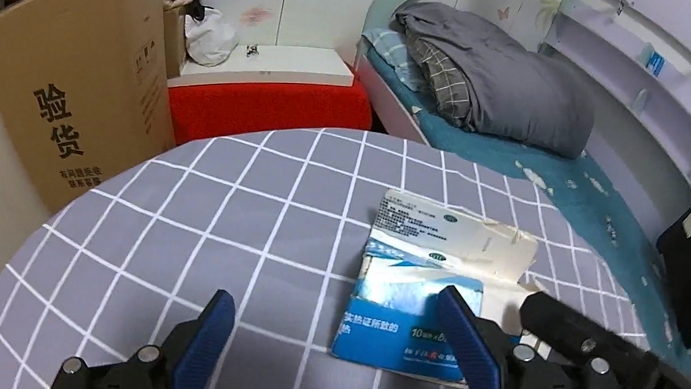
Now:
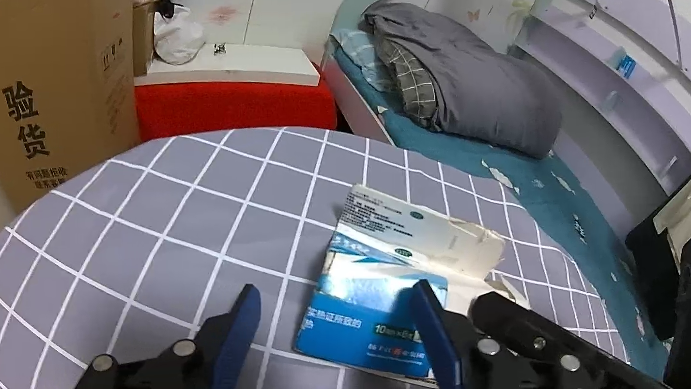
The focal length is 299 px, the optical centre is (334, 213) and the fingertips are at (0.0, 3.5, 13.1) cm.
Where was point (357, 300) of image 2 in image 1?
[394, 304]
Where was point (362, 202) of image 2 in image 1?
[396, 207]
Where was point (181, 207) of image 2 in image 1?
[224, 206]
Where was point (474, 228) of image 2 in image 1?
[507, 230]
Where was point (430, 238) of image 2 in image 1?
[464, 241]
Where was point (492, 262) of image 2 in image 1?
[525, 264]
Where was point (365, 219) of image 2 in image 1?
[399, 224]
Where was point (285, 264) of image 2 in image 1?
[327, 262]
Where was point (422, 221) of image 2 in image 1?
[456, 224]
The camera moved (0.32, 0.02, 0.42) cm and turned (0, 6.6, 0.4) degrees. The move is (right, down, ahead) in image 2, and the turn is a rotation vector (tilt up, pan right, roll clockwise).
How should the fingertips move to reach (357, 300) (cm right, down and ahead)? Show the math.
Same point in image 1: (394, 304)
Lens distortion: small
Corrected for the turn = (394, 304) rotated by (0, -6.6, -0.4) degrees = (359, 302)
Parallax in x = 359 - 357 = 2 px, too small to triangulate
Depth by eye ≈ 11.6 cm
Right of the camera = (x - centre x) * depth / focal length = (357 - 334) * 11.6 / 299 = 0.9 cm
Down from the camera = (y - centre y) * depth / focal length = (300 - 213) * 11.6 / 299 = 3.4 cm
From the fingertips = (right, down, depth) - fingertips = (0.9, 3.4, 11.6) - (0.0, 3.5, 13.1) = (0.9, -0.1, -1.5) cm
Between the fingers? yes
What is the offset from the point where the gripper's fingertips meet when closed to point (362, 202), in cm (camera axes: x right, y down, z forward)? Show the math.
Same point in image 1: (396, 207)
Lens distortion: small
Corrected for the turn = (396, 207) rotated by (0, -6.6, -0.4) degrees = (361, 207)
Parallax in y = 207 - 202 = 5 px, too small to triangulate
Depth by eye ≈ 15.4 cm
Right of the camera = (x - centre x) * depth / focal length = (362 - 334) * 15.4 / 299 = 1.4 cm
Down from the camera = (y - centre y) * depth / focal length = (202 - 213) * 15.4 / 299 = -0.6 cm
From the fingertips = (right, down, depth) - fingertips = (1.4, -0.6, 15.4) - (0.0, 3.5, 13.1) = (1.4, -4.1, 2.3) cm
Between the fingers? no
